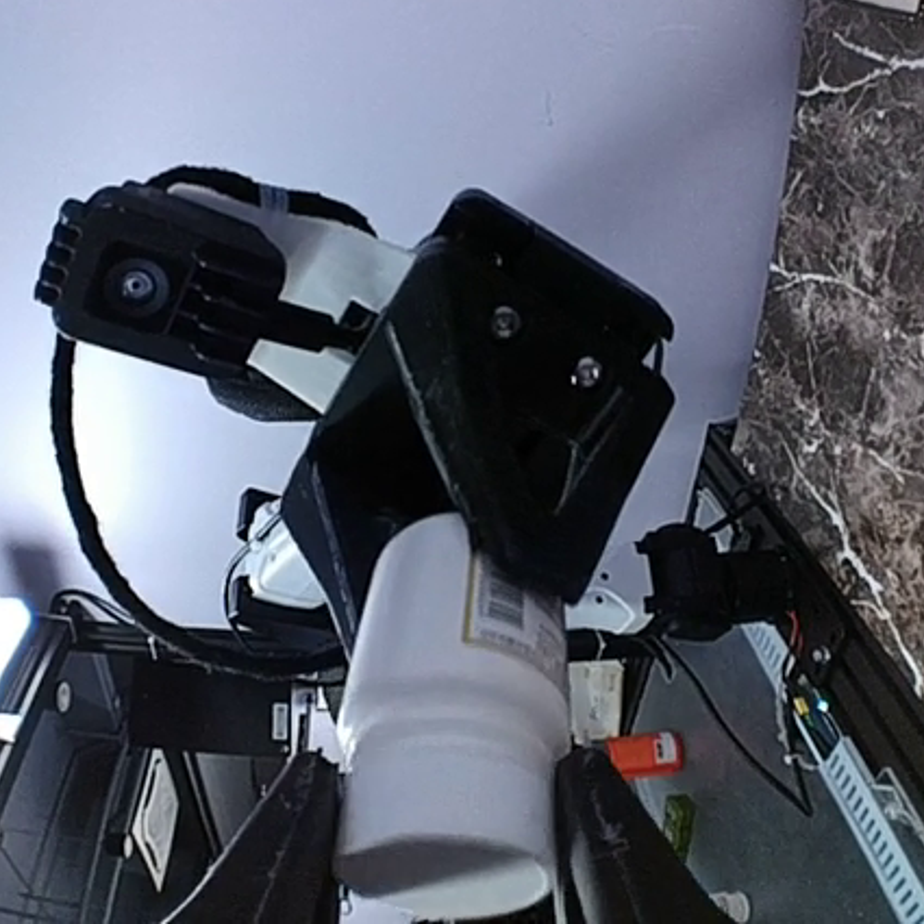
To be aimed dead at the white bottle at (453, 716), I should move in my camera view up.
